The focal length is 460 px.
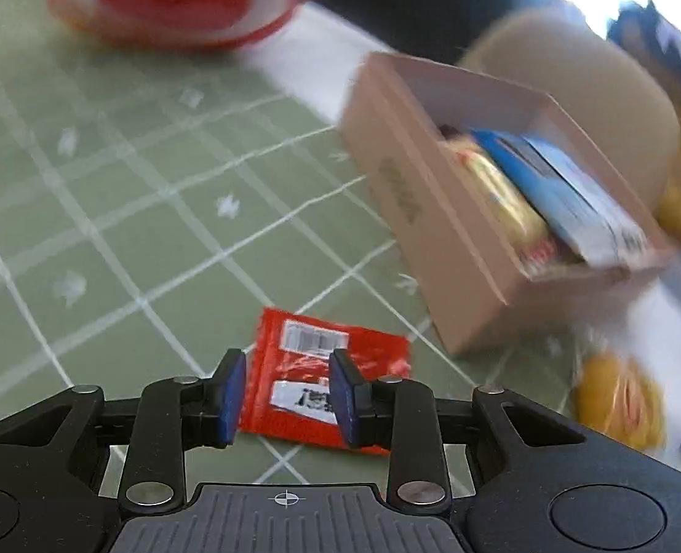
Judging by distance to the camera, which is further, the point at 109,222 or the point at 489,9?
the point at 489,9

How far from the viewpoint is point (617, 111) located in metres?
0.596

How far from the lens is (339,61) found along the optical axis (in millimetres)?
410

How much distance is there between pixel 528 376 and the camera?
0.254 meters

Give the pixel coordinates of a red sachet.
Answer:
(320, 378)

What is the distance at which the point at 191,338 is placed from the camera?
20.1 centimetres

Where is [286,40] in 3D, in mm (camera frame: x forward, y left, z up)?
(409, 49, 231)

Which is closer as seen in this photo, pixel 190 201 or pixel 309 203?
pixel 190 201

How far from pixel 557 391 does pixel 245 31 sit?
351 millimetres

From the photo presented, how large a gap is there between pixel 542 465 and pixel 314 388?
0.143m

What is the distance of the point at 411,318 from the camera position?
0.251 m

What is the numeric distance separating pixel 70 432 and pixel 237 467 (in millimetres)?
114

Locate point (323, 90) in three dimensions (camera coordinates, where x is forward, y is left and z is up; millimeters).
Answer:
(369, 12, 157)

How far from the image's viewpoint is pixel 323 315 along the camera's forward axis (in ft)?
0.767

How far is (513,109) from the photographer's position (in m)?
0.376

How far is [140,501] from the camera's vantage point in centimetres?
5.7

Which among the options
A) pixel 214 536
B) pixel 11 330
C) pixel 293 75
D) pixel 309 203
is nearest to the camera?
pixel 214 536

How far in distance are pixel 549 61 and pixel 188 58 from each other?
57.6cm
